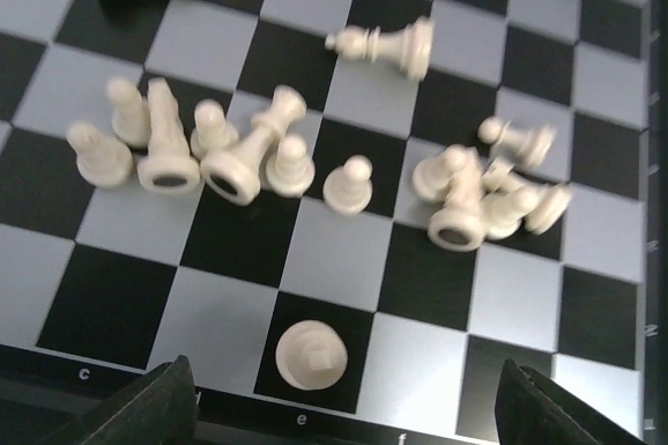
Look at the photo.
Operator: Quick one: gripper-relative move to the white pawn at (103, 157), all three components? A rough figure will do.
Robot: left: 72 mm, then up: 34 mm, then forward: 54 mm
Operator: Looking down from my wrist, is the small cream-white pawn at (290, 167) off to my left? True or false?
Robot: true
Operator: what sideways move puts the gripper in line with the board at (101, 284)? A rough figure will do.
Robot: left: 74 mm
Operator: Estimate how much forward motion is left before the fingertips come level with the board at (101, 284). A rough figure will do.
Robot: 41 mm
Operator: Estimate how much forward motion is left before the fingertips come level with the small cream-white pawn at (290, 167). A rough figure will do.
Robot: 61 mm
